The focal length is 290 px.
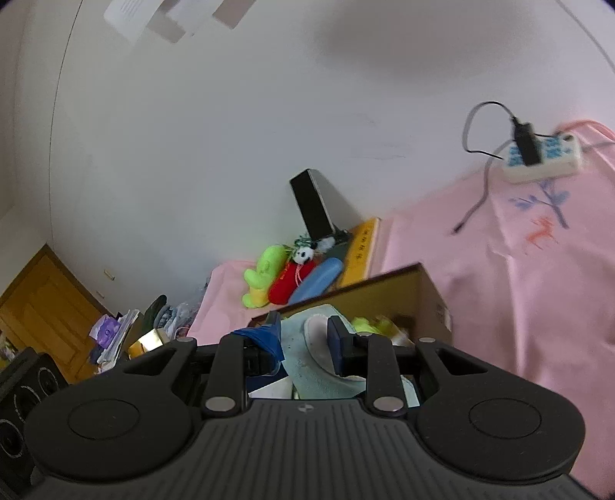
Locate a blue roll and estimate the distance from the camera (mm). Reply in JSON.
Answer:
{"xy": [317, 284], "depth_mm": 588}

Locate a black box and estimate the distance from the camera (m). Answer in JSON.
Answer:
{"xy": [311, 207], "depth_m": 0.655}

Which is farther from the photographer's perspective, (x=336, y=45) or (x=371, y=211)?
(x=371, y=211)

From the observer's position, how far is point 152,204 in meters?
0.910

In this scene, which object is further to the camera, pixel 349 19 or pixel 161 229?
pixel 161 229

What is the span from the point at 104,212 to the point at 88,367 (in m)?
1.553

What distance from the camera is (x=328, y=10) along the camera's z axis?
396 mm

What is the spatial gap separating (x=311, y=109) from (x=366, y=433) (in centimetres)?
60.4

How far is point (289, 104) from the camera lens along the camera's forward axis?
55.5 cm

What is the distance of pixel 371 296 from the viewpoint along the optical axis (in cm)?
36.3

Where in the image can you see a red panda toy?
(296, 277)

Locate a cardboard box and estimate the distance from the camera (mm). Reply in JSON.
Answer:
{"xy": [419, 292], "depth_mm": 276}

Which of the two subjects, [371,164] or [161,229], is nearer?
[371,164]

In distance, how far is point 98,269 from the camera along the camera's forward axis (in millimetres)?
1516

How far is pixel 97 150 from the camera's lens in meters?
0.825

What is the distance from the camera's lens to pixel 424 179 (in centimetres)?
57.2

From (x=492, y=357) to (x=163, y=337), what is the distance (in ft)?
3.046

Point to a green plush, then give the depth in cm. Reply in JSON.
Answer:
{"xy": [265, 273], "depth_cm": 74.3}

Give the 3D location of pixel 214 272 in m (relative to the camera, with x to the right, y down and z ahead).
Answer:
(-0.325, 0.073, 0.958)

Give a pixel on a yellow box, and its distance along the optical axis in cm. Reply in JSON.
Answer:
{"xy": [361, 246], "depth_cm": 62.4}

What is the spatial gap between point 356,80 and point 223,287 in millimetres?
696

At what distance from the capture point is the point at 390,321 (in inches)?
13.98

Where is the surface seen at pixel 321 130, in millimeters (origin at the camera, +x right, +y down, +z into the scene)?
(30, -260, 575)
